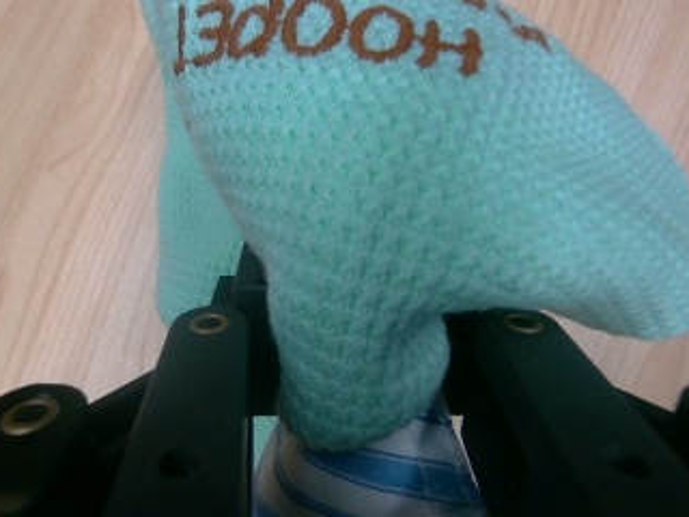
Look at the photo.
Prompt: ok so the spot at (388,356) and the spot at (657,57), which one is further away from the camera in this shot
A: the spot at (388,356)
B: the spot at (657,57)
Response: B

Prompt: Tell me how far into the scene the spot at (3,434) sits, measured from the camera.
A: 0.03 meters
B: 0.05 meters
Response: B

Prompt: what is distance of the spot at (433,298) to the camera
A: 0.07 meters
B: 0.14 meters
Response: A

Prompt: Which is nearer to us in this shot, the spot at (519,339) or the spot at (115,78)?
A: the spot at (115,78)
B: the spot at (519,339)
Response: B

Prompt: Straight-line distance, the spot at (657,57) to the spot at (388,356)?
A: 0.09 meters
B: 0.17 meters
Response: B

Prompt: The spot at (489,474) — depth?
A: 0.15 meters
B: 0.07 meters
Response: B

